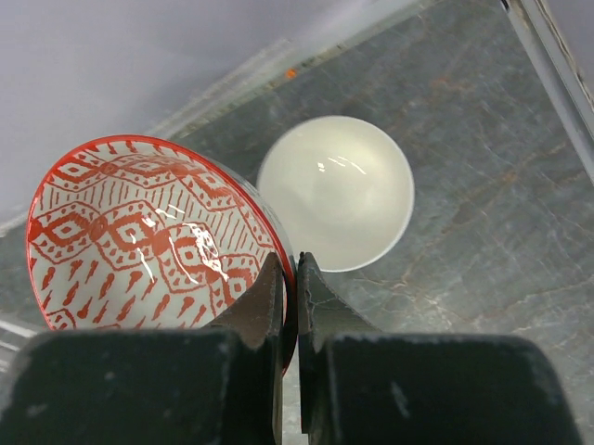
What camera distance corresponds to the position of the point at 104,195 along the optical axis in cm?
15.4

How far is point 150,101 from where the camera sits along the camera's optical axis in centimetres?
33.1

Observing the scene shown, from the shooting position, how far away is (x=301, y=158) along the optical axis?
0.975 feet

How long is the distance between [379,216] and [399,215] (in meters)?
0.019

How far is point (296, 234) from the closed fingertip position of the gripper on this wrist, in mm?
143

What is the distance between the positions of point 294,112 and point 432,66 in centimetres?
12.9

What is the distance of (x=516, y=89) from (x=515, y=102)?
0.011 meters

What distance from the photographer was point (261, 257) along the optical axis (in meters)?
0.165

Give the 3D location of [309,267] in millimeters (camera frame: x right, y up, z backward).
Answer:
(4, -15, -123)

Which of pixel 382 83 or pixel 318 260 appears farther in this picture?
pixel 382 83

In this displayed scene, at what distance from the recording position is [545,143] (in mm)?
294

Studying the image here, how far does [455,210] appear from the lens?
1.018 ft

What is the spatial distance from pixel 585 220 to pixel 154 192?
31.9cm

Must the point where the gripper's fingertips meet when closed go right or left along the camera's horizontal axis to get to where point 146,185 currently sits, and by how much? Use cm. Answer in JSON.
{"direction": "left", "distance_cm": 6.4}

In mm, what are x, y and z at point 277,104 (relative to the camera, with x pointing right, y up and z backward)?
(-19, 116, -352)

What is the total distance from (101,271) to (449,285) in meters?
0.266

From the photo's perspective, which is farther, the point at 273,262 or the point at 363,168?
the point at 363,168

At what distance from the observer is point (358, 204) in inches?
11.65

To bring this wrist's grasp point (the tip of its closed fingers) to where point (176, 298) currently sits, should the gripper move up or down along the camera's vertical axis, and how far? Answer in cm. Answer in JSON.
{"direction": "down", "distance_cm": 1.9}

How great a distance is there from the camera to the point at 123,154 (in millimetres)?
137

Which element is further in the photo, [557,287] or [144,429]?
[557,287]

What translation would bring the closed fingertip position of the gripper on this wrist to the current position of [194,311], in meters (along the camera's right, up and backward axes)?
(-0.047, -0.025, -0.022)

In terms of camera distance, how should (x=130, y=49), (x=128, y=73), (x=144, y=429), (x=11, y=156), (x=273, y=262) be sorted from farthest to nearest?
(x=11, y=156)
(x=128, y=73)
(x=130, y=49)
(x=273, y=262)
(x=144, y=429)

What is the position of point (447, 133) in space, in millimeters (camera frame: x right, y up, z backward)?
(131, 79, -313)

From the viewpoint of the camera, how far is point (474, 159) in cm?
30.7

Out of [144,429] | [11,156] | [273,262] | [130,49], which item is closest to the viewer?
[144,429]

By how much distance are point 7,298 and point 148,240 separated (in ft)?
1.291
